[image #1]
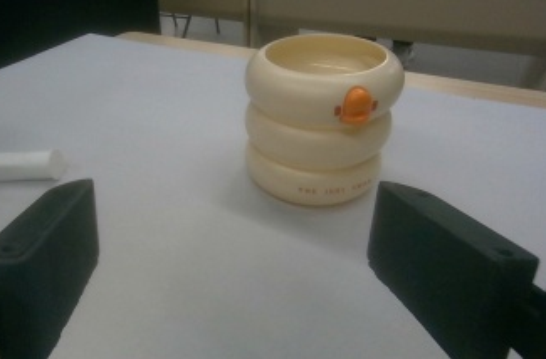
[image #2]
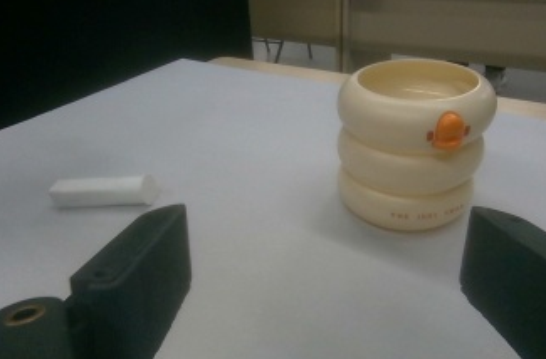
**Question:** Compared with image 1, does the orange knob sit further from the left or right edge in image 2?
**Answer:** left

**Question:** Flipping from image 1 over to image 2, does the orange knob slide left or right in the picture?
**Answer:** right

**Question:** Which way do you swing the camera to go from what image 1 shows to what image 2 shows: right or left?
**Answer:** left

